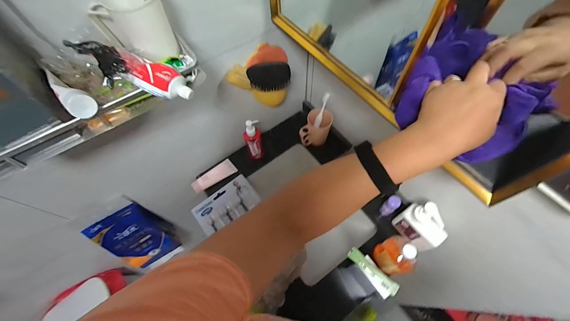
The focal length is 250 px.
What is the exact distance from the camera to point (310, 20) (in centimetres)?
69.5

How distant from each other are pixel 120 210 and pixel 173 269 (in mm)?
659

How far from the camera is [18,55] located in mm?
350

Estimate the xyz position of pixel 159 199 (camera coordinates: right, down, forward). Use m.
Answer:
(-0.416, 0.128, 0.843)

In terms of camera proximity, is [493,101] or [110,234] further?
[110,234]

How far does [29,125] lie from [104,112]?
0.085m

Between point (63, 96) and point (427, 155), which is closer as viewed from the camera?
point (427, 155)

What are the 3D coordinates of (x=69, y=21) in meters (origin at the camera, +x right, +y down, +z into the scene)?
(-0.401, -0.259, 0.474)

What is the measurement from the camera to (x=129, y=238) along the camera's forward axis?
83.4cm

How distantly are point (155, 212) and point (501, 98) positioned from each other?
92.3 cm

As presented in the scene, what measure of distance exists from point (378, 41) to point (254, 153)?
0.548 meters

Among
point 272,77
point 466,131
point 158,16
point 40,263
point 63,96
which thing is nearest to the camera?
point 466,131

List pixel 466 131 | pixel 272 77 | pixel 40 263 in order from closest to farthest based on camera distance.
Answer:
pixel 466 131 → pixel 272 77 → pixel 40 263

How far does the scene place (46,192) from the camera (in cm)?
59.2

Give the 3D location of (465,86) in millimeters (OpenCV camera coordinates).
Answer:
(231, -95, 326)

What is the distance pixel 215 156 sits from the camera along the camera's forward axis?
0.884 m

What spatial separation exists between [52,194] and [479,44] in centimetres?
92.7

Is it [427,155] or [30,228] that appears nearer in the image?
[427,155]

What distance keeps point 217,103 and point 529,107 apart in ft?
2.034

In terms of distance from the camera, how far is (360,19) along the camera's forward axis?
784 millimetres

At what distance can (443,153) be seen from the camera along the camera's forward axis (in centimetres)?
31.1

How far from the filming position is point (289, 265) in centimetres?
66.9

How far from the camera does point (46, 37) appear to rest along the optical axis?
0.437 m
